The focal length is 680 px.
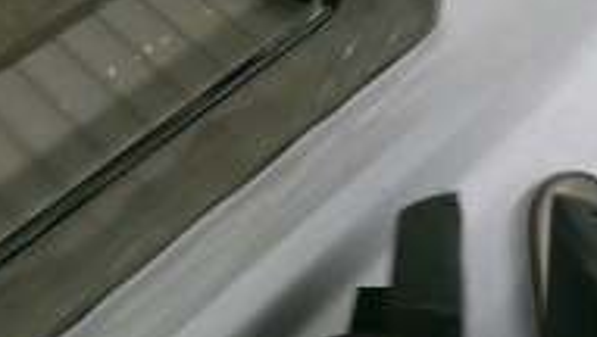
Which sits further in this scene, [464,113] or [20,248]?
[464,113]

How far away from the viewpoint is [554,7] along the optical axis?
16.1 cm

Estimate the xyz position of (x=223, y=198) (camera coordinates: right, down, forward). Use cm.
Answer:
(-1.4, 0.6, 14.5)

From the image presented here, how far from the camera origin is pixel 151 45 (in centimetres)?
16.8

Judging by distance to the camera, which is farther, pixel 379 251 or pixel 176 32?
pixel 176 32

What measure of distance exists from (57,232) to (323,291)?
48 mm

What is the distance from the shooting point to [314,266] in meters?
0.137

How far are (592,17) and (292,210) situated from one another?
0.088 meters

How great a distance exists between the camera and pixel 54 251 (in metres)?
0.116

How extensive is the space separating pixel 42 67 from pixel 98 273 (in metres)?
0.059

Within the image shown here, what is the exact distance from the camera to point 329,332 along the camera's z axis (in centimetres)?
13.0

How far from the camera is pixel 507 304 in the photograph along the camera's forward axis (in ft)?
0.418

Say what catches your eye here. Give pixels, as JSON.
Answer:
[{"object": "metal utensil", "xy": [570, 191]}]

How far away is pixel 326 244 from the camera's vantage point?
5.45 inches

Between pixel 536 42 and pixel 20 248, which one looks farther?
pixel 536 42

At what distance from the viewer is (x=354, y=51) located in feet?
0.463

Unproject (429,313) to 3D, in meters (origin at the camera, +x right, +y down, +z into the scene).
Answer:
(0.015, 0.017, 0.075)

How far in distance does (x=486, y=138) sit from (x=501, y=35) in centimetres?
3.0
